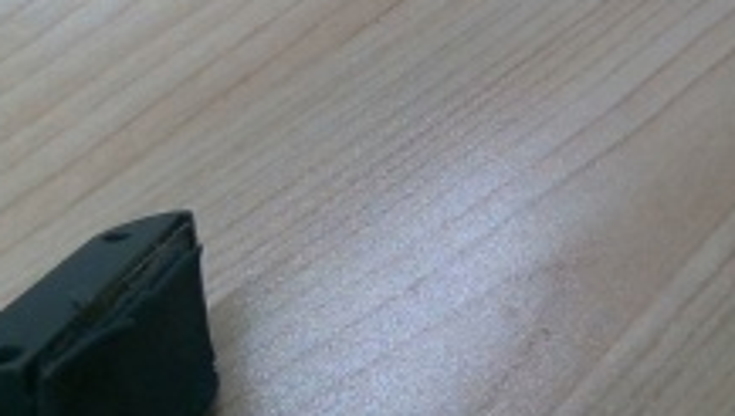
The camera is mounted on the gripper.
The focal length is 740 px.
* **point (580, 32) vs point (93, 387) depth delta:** 2.3 in.
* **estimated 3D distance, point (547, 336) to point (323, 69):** 2.3 in.
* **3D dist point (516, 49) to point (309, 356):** 2.5 in.
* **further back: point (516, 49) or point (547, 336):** Point (516, 49).
